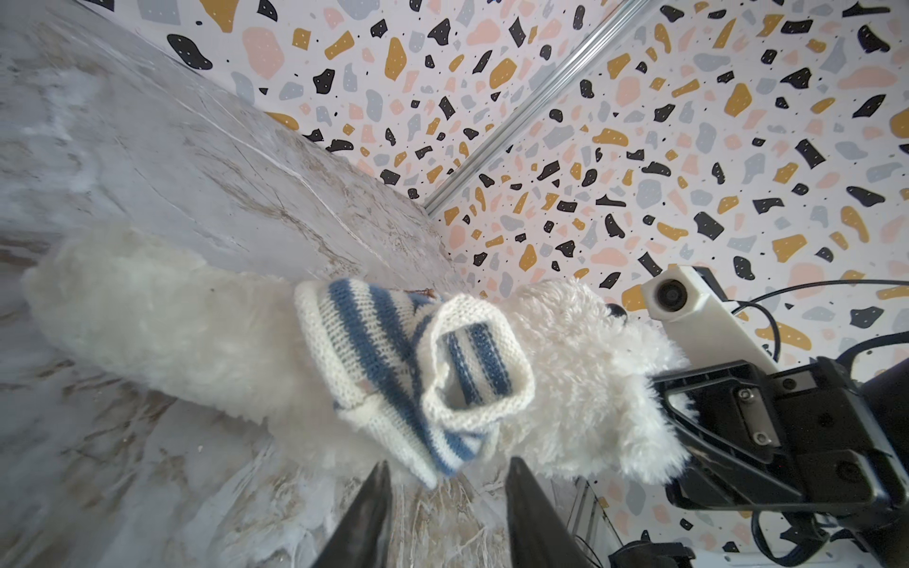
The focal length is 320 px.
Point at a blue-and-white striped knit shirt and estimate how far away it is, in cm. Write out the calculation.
Position in the image: (374, 354)
Opposite edges: (315, 282), (496, 424)
Apparent span = sqrt((496 - 315)**2 + (424 - 282)**2) = 230 px
Actual span ~ 8.8 cm
Depth = focal length * actual span / apparent span = 320 * 8.8 / 230 = 12.2 cm
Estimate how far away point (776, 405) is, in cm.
17.4
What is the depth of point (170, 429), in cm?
19.4
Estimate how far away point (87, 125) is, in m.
0.258
